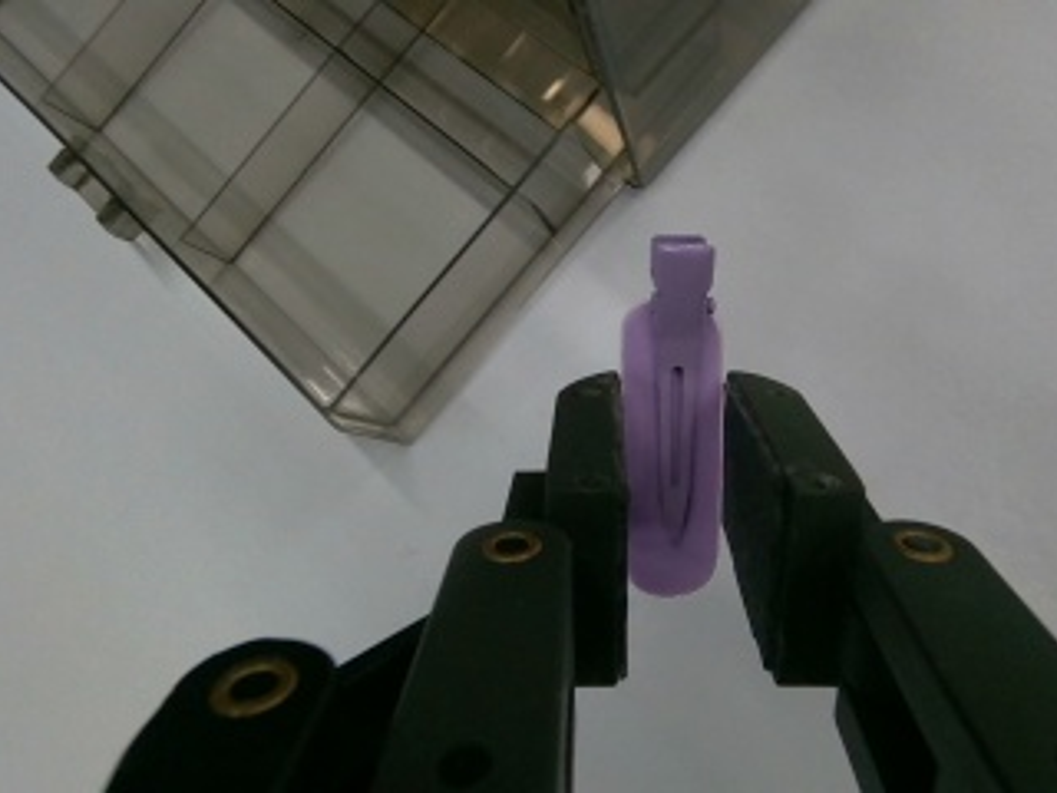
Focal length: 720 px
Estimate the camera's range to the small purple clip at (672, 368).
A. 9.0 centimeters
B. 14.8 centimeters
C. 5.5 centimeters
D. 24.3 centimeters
A. 9.0 centimeters
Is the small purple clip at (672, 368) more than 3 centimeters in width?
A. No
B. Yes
A. No
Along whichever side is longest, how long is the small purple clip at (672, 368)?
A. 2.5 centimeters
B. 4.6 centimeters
B. 4.6 centimeters
